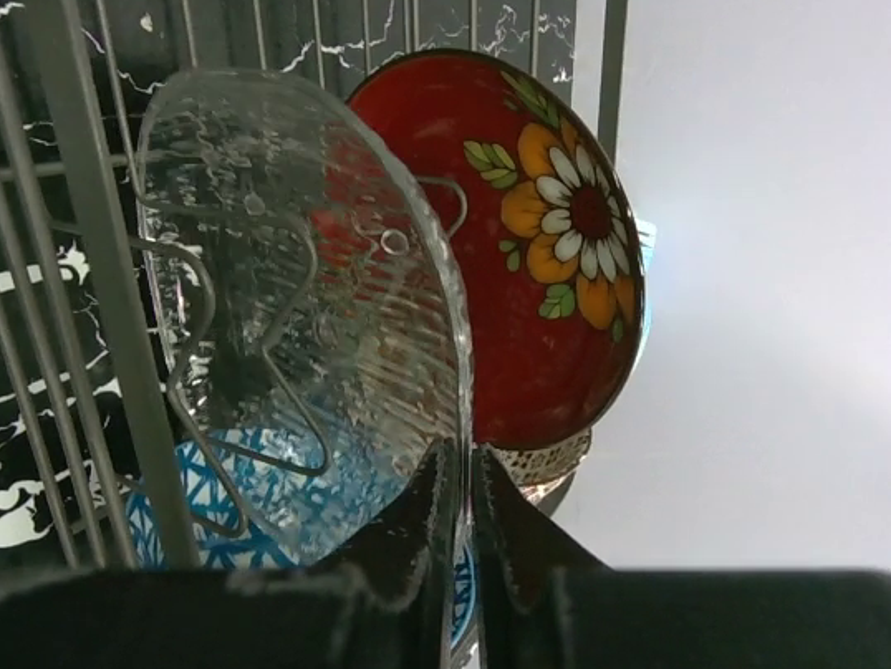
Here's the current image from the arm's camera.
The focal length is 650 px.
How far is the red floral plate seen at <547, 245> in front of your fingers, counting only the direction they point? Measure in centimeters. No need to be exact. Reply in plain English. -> The along-axis distance from the fingertips to the red floral plate seen at <547, 245> works out to 10 cm.
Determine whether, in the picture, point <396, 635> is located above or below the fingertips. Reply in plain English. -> In the picture, point <396, 635> is below the fingertips.
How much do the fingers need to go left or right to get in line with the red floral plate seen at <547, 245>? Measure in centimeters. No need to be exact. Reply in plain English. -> Lining my fingers up with the red floral plate seen at <547, 245> takes a sideways move of 3 cm right.
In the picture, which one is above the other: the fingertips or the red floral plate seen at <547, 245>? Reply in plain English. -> In the picture, the red floral plate seen at <547, 245> is above the fingertips.
